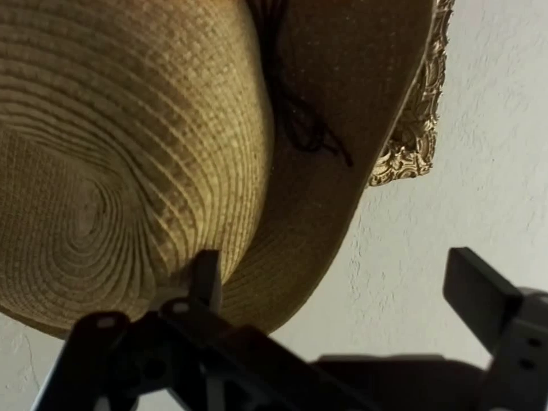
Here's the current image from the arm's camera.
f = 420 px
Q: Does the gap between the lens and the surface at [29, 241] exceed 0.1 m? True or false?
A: true
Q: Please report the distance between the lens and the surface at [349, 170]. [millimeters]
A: It's roughly 195 mm from the lens.
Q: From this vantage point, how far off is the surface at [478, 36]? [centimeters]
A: About 50.0 cm from the camera.
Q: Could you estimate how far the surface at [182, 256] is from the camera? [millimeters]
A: Looks like 143 mm.
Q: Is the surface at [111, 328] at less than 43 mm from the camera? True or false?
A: false
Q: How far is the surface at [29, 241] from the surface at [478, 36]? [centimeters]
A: Looks like 52.0 cm.
